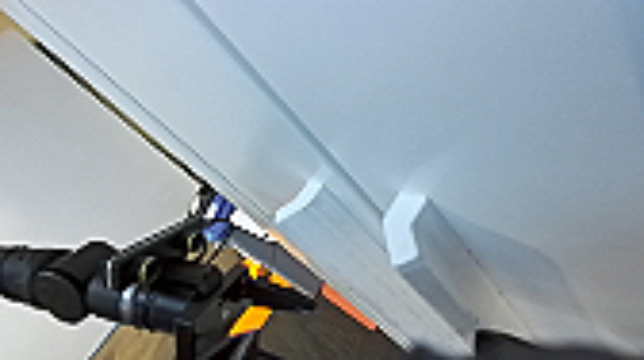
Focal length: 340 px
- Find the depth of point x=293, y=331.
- 1.67 m
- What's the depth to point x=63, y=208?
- 1.78 m
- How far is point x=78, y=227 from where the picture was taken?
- 1.82 m
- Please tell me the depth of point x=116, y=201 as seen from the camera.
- 1.91 m
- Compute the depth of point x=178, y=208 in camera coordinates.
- 2.09 m
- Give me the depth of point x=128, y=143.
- 1.91 m
